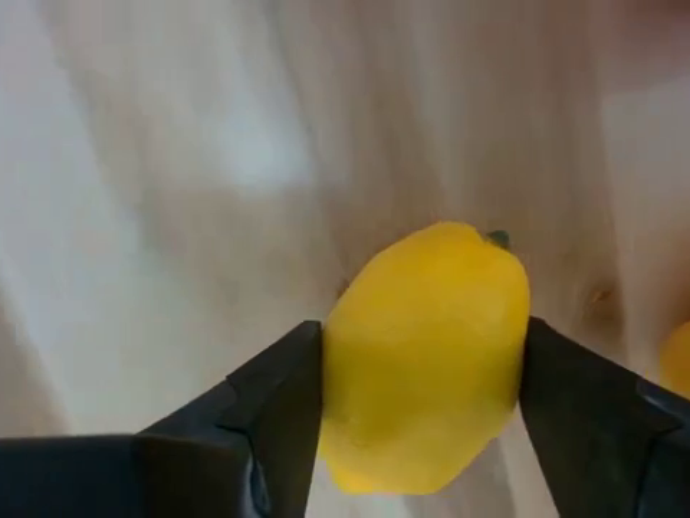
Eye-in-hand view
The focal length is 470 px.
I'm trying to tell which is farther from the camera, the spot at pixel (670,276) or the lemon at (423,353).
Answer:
The spot at pixel (670,276), it's more distant.
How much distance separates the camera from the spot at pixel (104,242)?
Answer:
It's roughly 5.5 inches from the lens.
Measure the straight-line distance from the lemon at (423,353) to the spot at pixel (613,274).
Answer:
About 3.0 inches apart.
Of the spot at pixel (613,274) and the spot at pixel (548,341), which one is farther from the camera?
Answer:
I think the spot at pixel (613,274).
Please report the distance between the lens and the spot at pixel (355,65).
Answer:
4.8 inches from the camera.
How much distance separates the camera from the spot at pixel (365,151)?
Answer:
About 5.0 inches from the camera.
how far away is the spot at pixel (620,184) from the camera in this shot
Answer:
About 4.9 inches.
